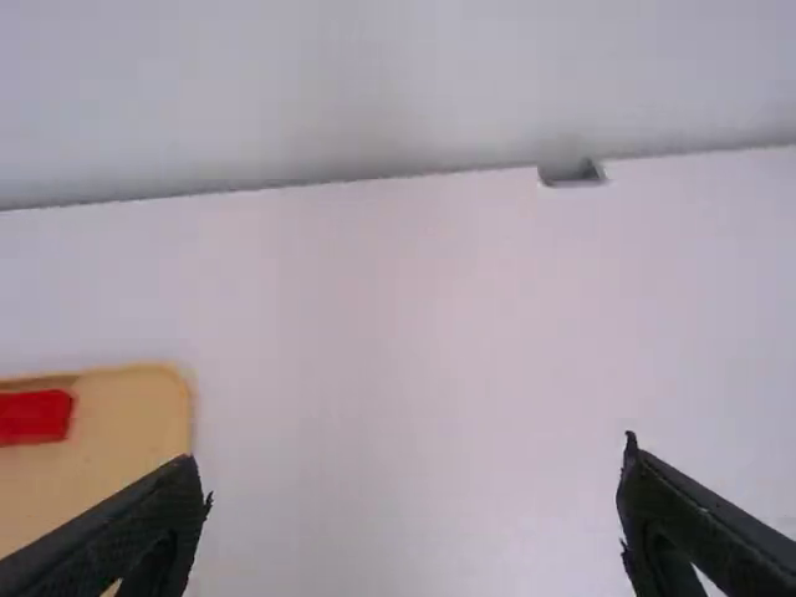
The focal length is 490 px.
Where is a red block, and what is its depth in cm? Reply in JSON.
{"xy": [34, 417], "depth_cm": 32.2}
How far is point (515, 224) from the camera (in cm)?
45.0
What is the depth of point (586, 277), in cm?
42.1
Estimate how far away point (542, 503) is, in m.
0.324
